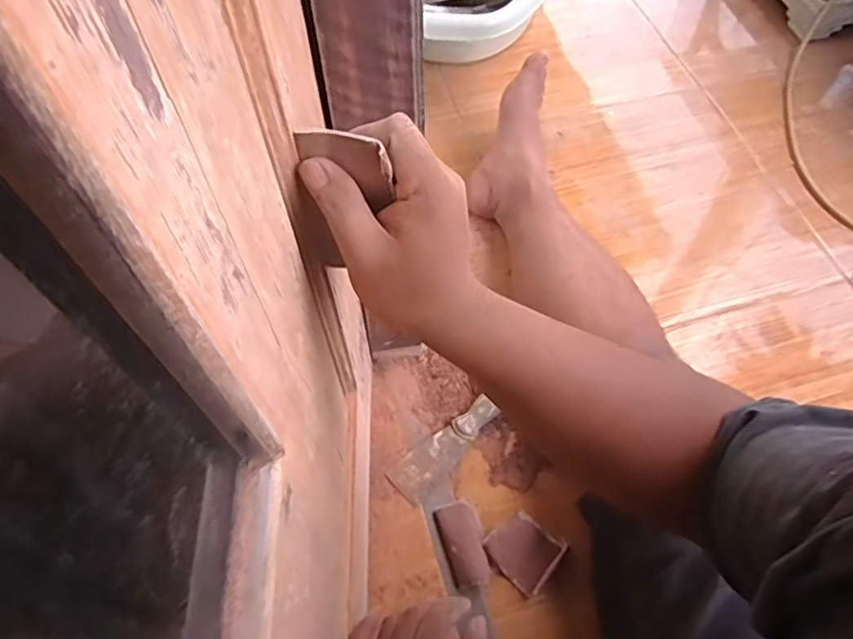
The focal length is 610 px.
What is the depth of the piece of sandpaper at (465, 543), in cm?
63.0
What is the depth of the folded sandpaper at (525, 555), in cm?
62.6
